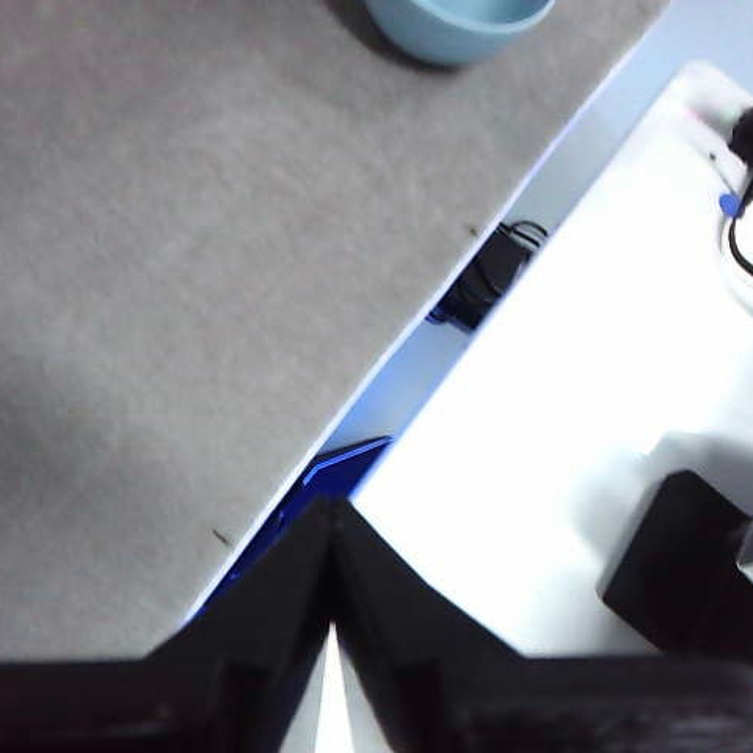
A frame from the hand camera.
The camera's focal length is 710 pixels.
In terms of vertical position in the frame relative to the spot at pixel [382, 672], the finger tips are further up.
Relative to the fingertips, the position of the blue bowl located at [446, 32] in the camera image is higher.
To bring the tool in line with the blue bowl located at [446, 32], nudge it right.
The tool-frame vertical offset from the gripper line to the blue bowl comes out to 11.0cm up.
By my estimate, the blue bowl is 38.3cm from the camera.
